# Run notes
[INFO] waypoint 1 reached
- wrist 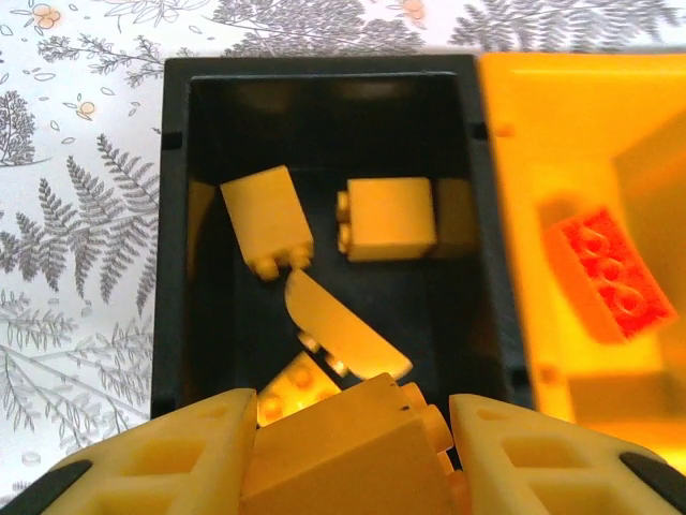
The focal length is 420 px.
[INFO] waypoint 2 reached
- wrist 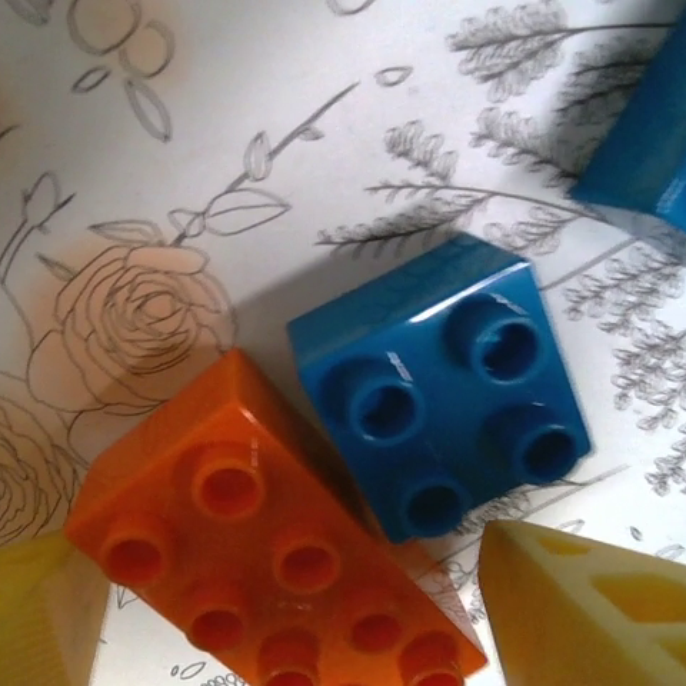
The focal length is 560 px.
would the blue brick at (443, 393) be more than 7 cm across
No.
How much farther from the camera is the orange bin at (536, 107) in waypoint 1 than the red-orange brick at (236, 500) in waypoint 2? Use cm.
11.0
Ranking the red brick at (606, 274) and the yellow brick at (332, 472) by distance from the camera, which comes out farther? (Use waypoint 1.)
red brick
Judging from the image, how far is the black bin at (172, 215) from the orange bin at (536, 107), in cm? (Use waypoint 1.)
15.7
